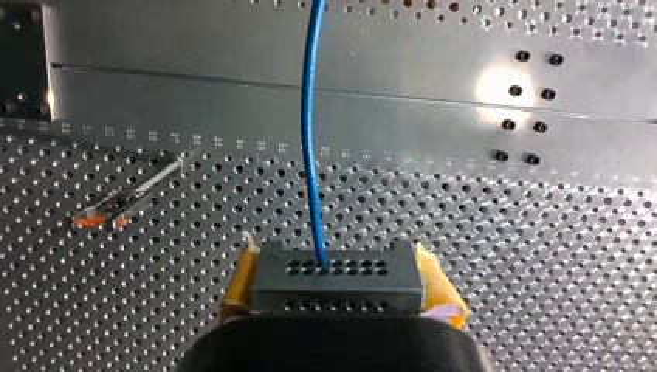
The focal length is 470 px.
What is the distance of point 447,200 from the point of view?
1.494ft

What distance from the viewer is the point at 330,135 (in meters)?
0.435

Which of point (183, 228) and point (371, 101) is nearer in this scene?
point (371, 101)

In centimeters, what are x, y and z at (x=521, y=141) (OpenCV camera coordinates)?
(17.9, -5.4, 43.8)

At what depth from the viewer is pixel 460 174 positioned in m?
0.447

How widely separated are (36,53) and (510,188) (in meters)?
0.447

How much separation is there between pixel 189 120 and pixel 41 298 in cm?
24.9

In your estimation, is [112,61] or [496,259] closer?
[112,61]

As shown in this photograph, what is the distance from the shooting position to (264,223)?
1.511ft

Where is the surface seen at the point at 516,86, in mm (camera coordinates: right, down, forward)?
(167, -101, 419)

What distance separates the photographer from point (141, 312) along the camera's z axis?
0.488 metres

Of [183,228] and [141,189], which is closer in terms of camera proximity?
[141,189]

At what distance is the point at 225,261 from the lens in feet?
1.547

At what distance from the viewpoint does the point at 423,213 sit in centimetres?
45.9

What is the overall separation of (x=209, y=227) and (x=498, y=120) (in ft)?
0.962

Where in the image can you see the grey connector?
[337, 278]

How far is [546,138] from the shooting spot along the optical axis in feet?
1.435
